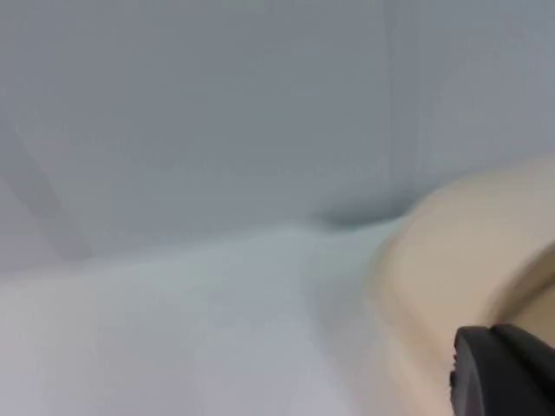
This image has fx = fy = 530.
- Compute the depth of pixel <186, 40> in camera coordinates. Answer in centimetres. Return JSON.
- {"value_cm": 41.0}
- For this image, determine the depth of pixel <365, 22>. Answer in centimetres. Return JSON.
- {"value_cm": 43.2}
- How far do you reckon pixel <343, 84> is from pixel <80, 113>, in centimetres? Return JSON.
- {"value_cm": 22.4}
